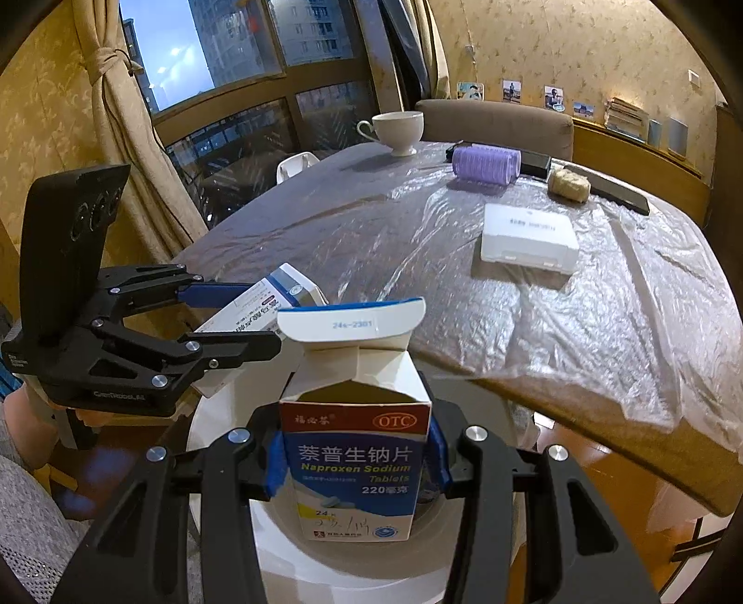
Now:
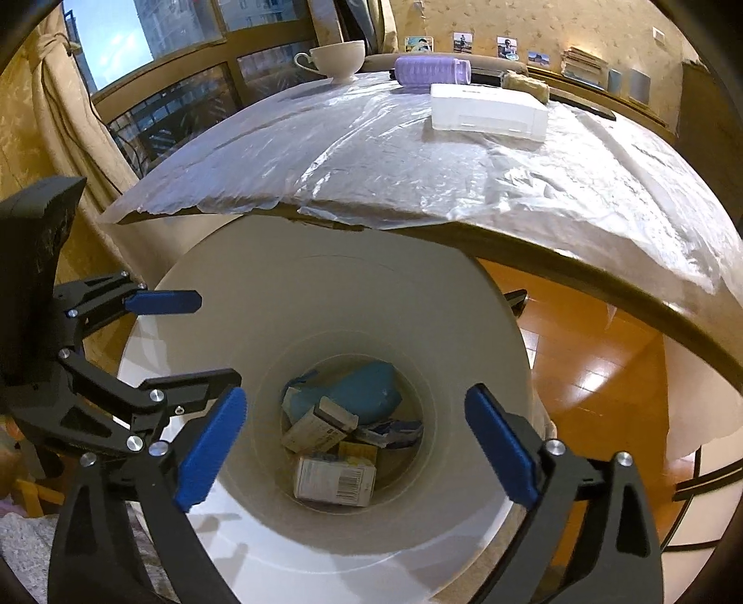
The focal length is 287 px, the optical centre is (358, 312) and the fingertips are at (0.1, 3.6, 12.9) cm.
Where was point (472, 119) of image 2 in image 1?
[514, 253]
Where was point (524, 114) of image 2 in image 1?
[558, 251]
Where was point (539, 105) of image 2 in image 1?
[573, 236]
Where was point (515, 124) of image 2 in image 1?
[549, 259]
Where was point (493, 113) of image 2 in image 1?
[532, 249]
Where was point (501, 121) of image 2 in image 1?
[537, 256]
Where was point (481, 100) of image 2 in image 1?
[524, 238]
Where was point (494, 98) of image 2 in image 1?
[535, 234]
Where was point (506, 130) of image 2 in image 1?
[541, 264]
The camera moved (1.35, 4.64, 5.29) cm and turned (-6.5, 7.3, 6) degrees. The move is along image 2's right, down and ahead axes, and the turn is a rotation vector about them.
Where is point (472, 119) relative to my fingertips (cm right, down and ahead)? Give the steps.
In image 1: (514, 253)
Lens distortion: too large to triangulate
Depth: about 14.1 cm
Right of the camera: about 7.3 cm
Down from the camera: about -12.3 cm
Offset = (right, down, depth) - fingertips = (7.3, -12.3, 14.1) - (0.1, 3.6, 12.9) = (7.2, -15.9, 1.2) cm
Is that point where the fingertips would close? no
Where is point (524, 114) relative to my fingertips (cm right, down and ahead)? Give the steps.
In image 1: (558, 251)
Lens distortion: too large to triangulate
Depth: about 13.1 cm
Right of the camera: about 11.1 cm
Down from the camera: about -13.1 cm
Offset = (right, down, depth) - fingertips = (11.1, -13.1, 13.1) - (0.1, 3.6, 12.9) = (11.0, -16.7, 0.2) cm
Is that point where the fingertips would close? no
